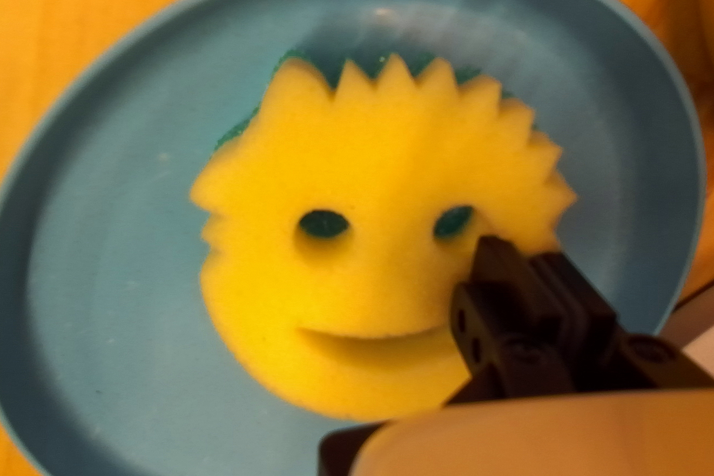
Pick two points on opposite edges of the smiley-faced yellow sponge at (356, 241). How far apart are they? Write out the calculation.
Real size ≈ 9.4 cm
Opposite edges: (260, 383), (467, 81)
Size in the image = √((467 − 260)² + (383 − 81)²) = 366 px
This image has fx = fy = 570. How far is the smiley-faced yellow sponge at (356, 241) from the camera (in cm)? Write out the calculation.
Depth = focal length × real size ÷ size in the image = 570 × 9.4 ÷ 366 = 14.6 cm
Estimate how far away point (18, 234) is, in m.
0.162
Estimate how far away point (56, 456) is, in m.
0.210
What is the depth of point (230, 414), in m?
0.240
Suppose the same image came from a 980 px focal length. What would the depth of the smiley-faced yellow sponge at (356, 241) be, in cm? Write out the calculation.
Depth = focal length × real size ÷ size in the image = 980 × 9.4 ÷ 366 = 25.2 cm
